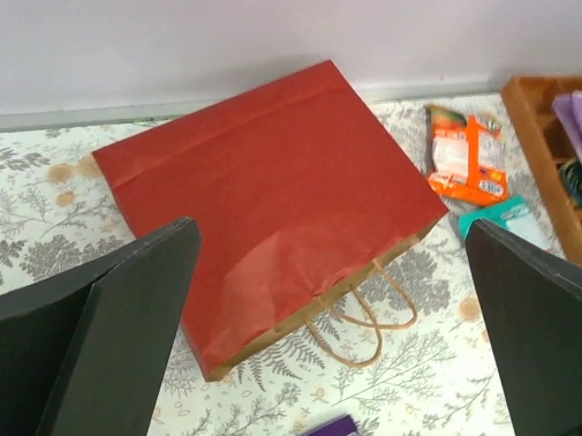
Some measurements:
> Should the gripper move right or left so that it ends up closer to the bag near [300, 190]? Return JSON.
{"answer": "left"}
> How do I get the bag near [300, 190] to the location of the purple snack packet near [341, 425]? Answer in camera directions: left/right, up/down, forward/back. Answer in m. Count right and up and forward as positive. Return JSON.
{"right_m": 0.045, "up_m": -0.261, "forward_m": 0.003}
